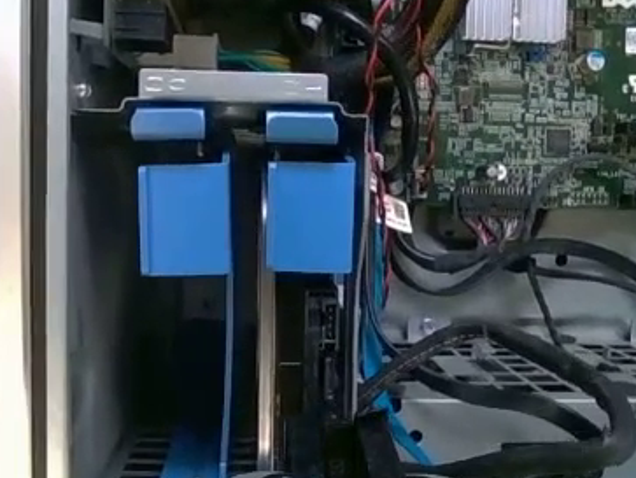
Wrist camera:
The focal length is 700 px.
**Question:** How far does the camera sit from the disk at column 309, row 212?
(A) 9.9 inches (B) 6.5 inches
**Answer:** B

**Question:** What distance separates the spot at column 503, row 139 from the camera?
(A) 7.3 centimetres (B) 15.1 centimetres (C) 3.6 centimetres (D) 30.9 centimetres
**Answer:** D

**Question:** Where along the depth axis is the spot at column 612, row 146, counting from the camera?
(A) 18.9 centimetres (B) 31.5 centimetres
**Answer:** B

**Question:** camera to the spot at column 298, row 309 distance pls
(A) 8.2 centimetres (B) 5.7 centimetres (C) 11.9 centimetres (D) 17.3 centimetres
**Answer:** D

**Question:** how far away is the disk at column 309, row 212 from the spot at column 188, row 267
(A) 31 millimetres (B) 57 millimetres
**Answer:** A

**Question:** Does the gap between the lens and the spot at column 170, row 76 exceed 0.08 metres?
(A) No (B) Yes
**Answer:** B

